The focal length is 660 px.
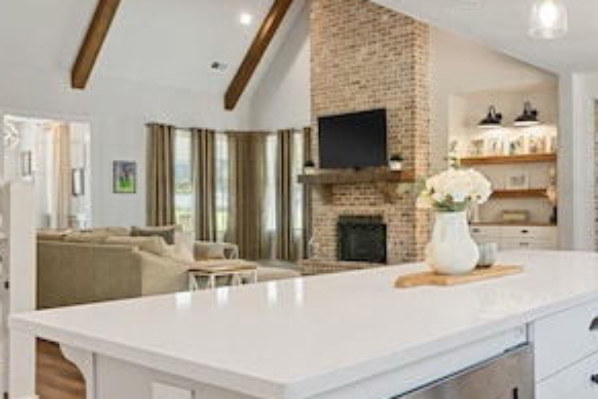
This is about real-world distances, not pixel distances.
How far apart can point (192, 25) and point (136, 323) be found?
30.4ft

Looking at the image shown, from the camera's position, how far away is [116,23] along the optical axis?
9.81 meters

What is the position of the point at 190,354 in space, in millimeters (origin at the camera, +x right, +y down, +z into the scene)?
(-183, 276, 1239)

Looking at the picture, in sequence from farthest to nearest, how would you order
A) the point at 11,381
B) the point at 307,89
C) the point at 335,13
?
the point at 307,89
the point at 335,13
the point at 11,381

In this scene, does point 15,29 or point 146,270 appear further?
point 15,29

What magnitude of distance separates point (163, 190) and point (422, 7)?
256 inches

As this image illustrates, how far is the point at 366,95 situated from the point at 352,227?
1.79 metres

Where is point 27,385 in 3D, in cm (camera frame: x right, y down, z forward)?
(-151, 107, 422)

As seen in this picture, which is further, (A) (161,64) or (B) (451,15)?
(A) (161,64)

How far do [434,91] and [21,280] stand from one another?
6.56 meters

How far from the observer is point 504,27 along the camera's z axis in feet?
18.6

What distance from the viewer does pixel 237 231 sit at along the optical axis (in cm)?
1176

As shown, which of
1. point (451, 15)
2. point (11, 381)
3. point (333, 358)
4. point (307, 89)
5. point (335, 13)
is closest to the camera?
point (333, 358)

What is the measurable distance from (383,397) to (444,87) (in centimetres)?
855

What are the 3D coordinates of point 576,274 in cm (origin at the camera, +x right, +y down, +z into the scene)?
(99, 27, 223)

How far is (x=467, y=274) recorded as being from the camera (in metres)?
2.18

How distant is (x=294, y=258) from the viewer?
37.7 feet

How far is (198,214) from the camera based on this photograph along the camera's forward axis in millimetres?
11367

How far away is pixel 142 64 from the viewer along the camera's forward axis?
10.5 meters

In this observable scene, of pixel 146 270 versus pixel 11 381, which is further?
pixel 146 270

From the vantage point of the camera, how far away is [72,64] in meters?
9.99

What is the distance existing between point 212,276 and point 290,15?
612cm

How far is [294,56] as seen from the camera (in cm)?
1135
